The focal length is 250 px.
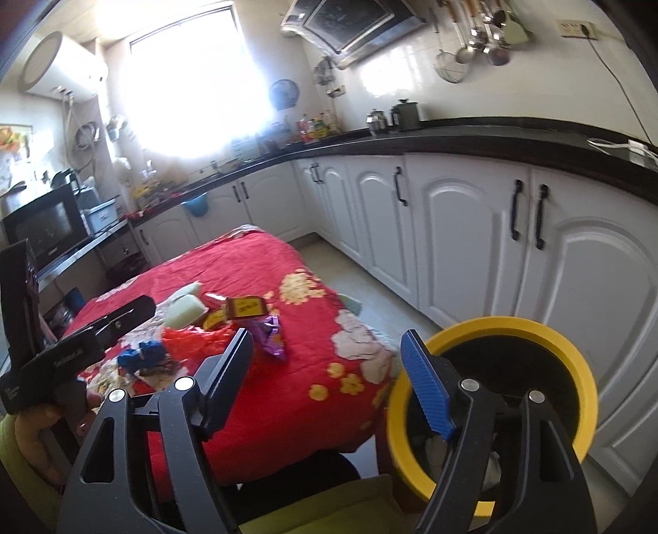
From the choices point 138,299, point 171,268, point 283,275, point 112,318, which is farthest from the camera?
point 171,268

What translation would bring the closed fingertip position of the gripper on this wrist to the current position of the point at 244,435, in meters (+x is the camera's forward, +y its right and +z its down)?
(0.074, -0.083, 0.129)

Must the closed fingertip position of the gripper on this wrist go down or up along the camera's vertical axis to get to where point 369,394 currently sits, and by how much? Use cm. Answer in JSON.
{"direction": "down", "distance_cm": 9.9}

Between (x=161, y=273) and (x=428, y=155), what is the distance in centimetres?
82.9

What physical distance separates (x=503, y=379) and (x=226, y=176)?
70.89 inches

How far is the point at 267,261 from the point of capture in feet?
1.66

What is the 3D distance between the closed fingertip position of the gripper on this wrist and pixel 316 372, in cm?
14.6

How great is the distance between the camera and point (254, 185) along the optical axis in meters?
1.66

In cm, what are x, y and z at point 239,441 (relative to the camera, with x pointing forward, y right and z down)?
(19.8, -8.8, 17.2)

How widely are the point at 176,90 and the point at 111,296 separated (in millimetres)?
2055

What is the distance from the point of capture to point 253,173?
64.25 inches

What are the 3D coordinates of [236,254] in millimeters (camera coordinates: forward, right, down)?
(595, -224, -37)

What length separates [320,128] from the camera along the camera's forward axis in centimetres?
184.3

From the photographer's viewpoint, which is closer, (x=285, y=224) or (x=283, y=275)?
(x=283, y=275)

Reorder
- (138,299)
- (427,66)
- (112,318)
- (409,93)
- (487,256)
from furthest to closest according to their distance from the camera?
(409,93) → (427,66) → (487,256) → (138,299) → (112,318)

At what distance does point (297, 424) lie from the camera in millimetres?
216

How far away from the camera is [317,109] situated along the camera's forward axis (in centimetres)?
202.8

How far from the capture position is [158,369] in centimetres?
29.1

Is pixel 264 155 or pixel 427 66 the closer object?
pixel 427 66

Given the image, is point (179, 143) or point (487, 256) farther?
point (179, 143)

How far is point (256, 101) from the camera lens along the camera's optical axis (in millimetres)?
1858

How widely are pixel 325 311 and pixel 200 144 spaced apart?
2.21m

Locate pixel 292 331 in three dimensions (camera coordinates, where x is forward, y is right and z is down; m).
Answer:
(0.318, -0.044, 0.079)

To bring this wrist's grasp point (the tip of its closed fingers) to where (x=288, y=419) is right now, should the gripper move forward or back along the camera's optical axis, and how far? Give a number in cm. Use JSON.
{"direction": "forward", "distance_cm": 8.8}

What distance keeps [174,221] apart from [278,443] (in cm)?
173.8

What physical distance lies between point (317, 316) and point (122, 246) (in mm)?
1838

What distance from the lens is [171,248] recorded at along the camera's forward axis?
157.3cm
